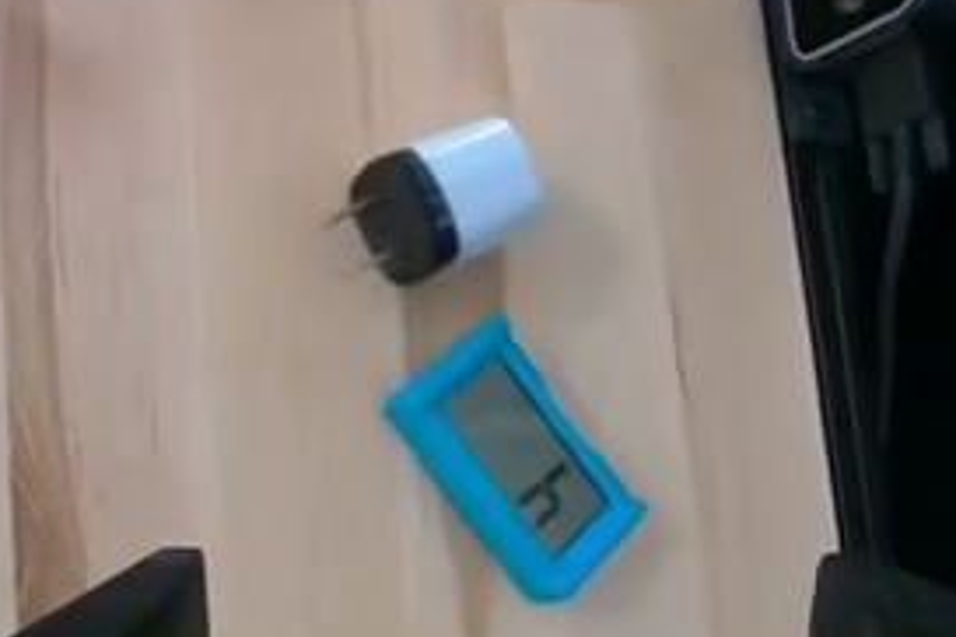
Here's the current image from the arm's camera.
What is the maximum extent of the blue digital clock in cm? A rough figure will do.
I'd guess 6 cm.
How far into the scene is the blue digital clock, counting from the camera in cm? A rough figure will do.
Close to 28 cm.
